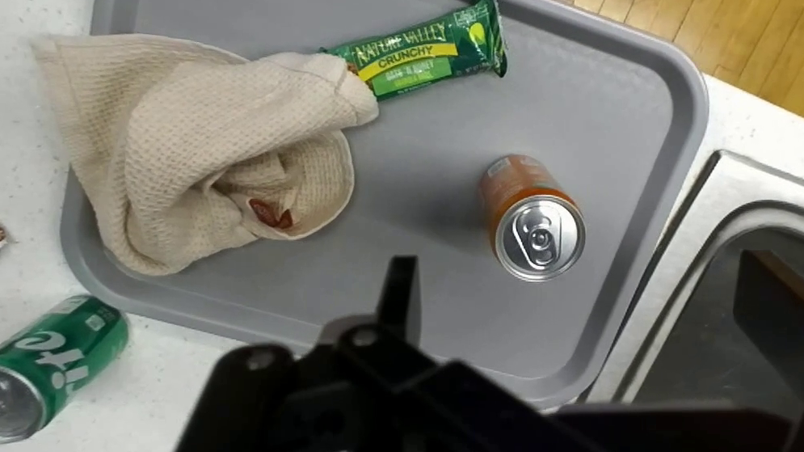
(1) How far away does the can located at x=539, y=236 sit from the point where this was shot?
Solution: 34.2 cm.
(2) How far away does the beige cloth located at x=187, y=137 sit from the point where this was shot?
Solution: 33.6 cm.
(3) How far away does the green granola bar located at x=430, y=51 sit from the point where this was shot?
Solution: 38.4 cm.
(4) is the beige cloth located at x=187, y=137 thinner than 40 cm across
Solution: Yes.
